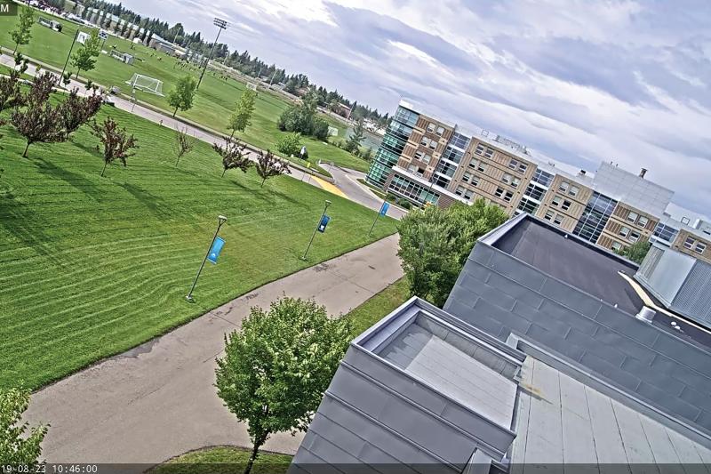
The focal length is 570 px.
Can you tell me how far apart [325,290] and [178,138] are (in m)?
26.9

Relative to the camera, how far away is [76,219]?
2797 cm

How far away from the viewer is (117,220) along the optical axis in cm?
3034

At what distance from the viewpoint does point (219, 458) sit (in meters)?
17.2

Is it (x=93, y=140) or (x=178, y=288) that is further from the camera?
(x=93, y=140)

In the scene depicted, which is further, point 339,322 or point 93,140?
point 93,140

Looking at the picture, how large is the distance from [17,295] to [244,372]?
1010 cm

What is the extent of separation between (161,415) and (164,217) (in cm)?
1830

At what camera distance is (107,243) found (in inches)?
1076

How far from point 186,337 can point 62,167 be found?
1653 centimetres

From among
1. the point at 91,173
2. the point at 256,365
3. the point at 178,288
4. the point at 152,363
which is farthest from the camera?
the point at 91,173

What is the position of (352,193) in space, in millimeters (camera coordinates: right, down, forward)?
(-396, -5537, 72625)

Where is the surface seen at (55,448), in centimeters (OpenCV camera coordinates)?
(-793, 559, 1509)

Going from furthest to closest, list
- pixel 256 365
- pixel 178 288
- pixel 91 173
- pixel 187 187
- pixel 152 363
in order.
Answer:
pixel 187 187 > pixel 91 173 > pixel 178 288 > pixel 152 363 > pixel 256 365

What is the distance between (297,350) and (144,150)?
35184 mm

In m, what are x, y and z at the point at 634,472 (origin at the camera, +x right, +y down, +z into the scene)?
(6.54, 5.53, 13.41)

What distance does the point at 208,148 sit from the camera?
58656 mm

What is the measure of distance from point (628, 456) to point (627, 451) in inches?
15.3

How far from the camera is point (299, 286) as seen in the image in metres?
33.1

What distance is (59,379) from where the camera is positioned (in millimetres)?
17672

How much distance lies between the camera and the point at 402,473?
12664 millimetres

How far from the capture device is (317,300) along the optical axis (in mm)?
32344
